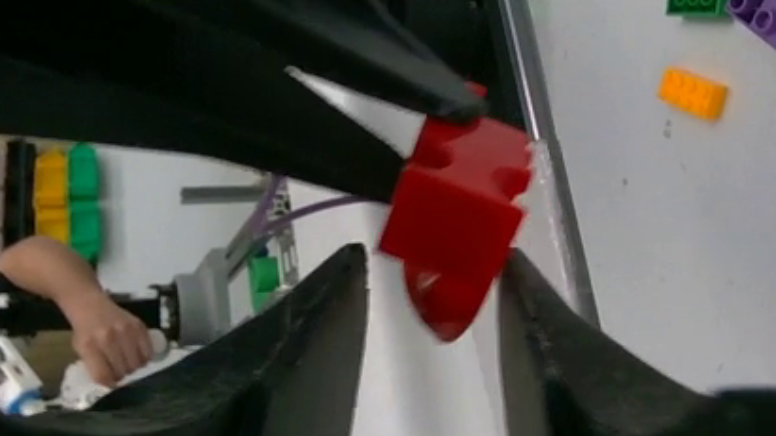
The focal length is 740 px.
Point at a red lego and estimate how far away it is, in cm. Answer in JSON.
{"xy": [457, 202], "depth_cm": 11.4}
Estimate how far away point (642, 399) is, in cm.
7.4
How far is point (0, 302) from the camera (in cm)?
103.9
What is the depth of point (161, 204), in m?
2.156
